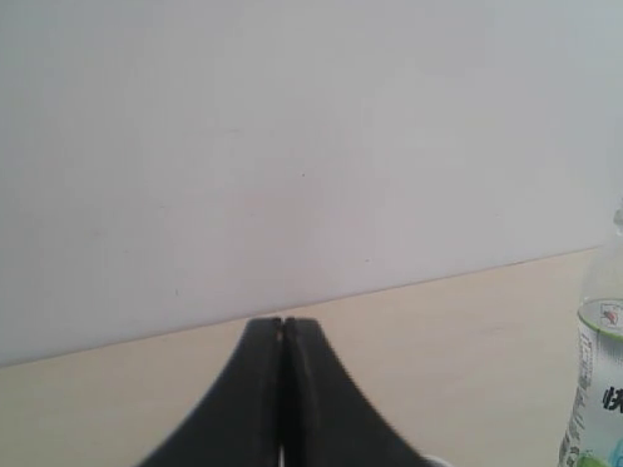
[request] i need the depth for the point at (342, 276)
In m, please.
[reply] 0.765
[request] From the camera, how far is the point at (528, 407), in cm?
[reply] 59.7
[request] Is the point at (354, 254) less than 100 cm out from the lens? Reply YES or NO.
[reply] YES
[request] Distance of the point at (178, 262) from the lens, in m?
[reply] 0.654
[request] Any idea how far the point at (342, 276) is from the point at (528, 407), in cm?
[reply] 25.7
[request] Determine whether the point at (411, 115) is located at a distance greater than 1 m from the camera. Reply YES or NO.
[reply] NO
